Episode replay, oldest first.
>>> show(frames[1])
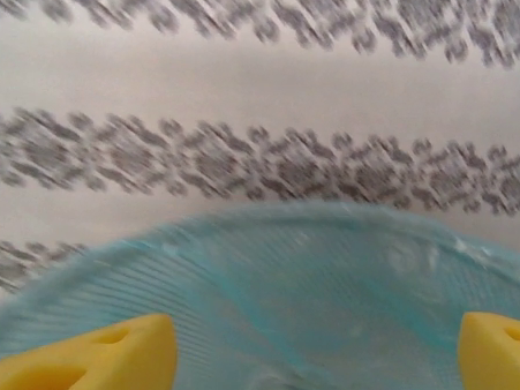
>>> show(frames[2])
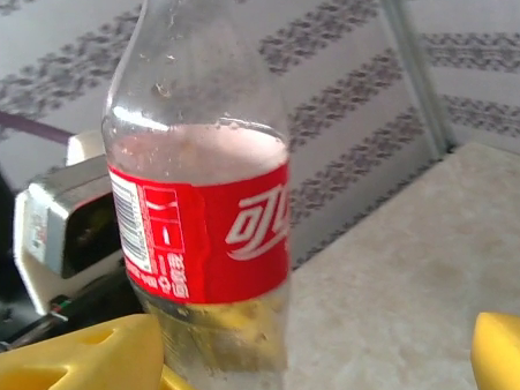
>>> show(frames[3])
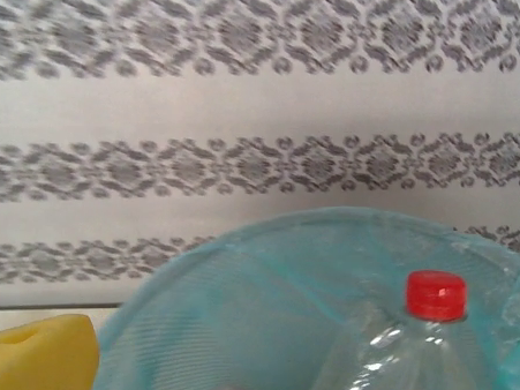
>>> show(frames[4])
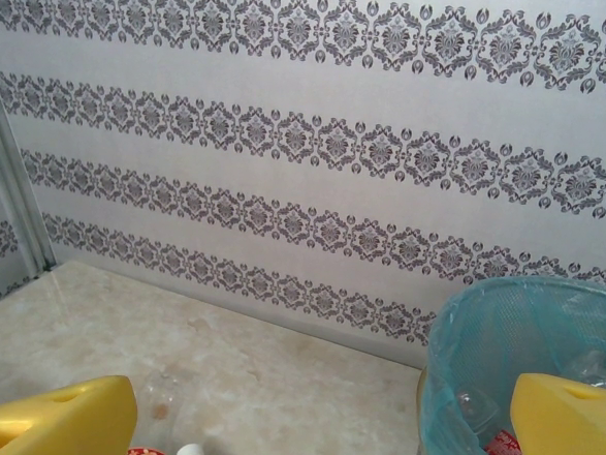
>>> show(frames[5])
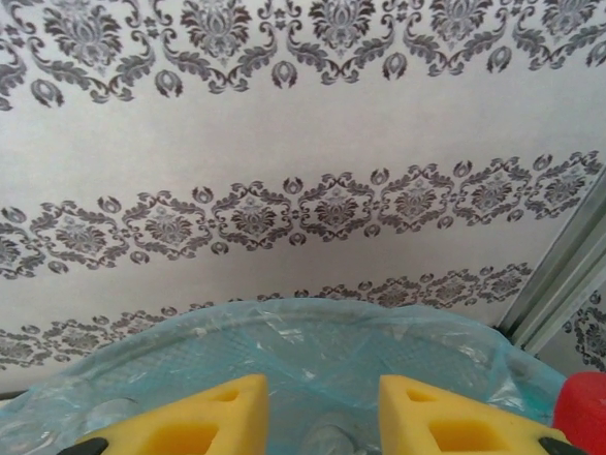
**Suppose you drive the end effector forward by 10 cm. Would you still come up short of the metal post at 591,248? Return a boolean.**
True

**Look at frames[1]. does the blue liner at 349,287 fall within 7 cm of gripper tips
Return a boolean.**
False

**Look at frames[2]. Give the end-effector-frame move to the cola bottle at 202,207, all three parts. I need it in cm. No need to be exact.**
Go 3 cm left, 0 cm up and 5 cm forward.

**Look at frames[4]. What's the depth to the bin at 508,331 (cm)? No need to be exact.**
The camera is 40 cm from the bin at 508,331.

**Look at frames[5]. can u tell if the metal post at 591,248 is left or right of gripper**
Going by the photo, right.

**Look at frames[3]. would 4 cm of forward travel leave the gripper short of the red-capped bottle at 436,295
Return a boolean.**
True

